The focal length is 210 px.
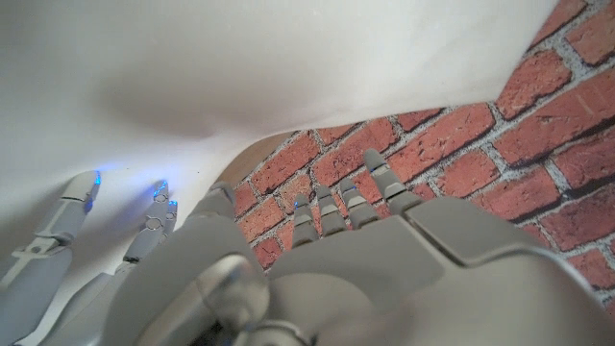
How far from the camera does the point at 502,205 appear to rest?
0.349 m

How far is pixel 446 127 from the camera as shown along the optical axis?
0.369 meters

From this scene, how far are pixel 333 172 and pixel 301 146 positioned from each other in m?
0.089

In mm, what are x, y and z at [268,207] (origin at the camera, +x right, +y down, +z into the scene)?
(-81, 62, 507)

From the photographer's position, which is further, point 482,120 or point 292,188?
point 292,188

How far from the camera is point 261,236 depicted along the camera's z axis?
520 millimetres

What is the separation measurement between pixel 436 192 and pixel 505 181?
98mm

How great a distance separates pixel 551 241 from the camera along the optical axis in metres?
0.332

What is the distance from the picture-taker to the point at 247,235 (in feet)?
1.760

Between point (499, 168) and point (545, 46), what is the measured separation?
0.569ft

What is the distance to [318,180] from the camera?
1.500 feet

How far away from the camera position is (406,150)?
1.287 ft

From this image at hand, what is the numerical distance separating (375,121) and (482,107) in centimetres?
16.7

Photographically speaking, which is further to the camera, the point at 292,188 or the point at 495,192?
the point at 292,188

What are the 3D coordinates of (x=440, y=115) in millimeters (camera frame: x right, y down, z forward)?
(239, -100, 371)

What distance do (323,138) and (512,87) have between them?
311 mm

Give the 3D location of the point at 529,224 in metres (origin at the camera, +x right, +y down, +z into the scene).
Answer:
(0.359, 0.066, 0.339)

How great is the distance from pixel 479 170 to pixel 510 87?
124 mm

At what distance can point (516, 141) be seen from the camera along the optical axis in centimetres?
33.7

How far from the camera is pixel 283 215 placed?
0.492 m
